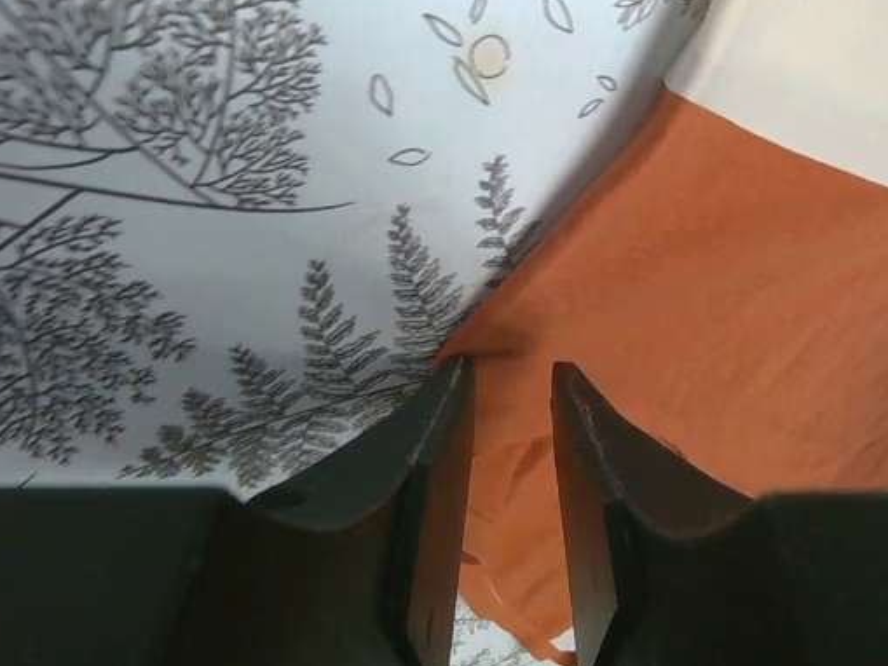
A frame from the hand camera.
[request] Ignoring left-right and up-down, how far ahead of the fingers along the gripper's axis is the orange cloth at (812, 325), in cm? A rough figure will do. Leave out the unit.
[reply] 5
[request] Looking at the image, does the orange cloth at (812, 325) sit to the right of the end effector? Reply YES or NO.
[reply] YES
